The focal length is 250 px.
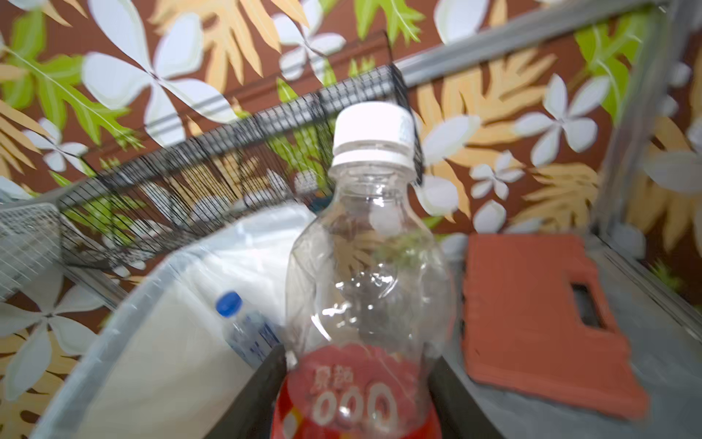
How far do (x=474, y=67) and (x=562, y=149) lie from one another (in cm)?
23.4

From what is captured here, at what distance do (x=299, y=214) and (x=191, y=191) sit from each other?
33.8 centimetres

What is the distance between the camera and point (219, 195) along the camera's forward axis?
0.512 m

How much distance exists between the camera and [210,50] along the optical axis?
0.368 m

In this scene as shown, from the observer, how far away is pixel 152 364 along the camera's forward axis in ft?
0.927

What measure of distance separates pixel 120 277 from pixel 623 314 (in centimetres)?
107.7

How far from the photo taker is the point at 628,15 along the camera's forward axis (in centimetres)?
34.2

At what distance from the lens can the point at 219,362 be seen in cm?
36.6

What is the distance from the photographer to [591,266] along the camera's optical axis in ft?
1.297

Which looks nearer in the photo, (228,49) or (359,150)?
(359,150)

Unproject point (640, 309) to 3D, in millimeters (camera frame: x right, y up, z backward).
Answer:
(452, -131, -381)

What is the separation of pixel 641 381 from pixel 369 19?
0.582 metres

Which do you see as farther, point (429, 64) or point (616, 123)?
point (616, 123)

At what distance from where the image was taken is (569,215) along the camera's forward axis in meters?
0.530

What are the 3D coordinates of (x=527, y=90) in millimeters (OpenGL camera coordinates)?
(287, 193, -397)

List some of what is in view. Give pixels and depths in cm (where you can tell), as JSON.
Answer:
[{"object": "bin", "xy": [125, 327], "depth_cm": 27.1}, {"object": "red-label bottle", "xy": [369, 266]}]

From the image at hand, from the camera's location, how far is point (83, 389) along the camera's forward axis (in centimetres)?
22.4

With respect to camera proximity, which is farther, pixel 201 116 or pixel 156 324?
pixel 201 116
